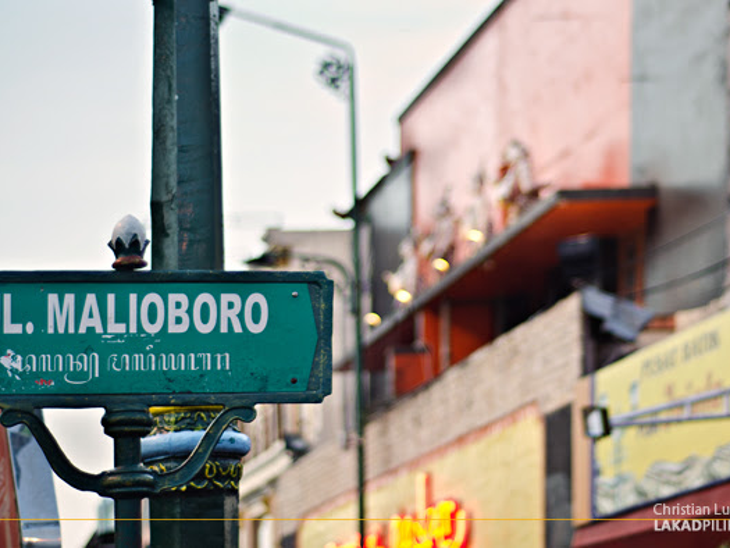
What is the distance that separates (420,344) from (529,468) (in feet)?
33.6

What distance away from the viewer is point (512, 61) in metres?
33.6

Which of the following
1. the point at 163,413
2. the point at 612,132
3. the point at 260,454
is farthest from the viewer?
the point at 260,454

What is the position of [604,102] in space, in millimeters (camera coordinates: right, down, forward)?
(3736, -2683, 28977)

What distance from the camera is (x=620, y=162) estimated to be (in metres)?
28.3

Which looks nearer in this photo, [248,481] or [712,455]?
[712,455]

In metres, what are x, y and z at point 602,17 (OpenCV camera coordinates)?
(3.74, -4.04, 29.20)

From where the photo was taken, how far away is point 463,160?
121ft

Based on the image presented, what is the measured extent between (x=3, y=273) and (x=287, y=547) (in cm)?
4110

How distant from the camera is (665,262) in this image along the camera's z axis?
2720cm

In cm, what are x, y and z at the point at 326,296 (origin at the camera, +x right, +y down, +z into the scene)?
(-11, 6, 512)

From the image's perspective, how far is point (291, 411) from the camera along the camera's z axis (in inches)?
1937

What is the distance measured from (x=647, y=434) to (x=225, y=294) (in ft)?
56.9

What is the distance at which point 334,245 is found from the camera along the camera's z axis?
53.6 meters

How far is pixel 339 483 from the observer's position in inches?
1548

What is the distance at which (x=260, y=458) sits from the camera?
50.8 m

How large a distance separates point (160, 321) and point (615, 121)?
23.9 m

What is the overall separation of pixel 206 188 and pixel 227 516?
40.1 inches

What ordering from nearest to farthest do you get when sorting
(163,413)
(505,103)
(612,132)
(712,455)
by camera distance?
(163,413) → (712,455) → (612,132) → (505,103)

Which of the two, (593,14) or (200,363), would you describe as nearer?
(200,363)

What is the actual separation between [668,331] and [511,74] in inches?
376

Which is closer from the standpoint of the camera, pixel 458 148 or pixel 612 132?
pixel 612 132

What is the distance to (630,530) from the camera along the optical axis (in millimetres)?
22232
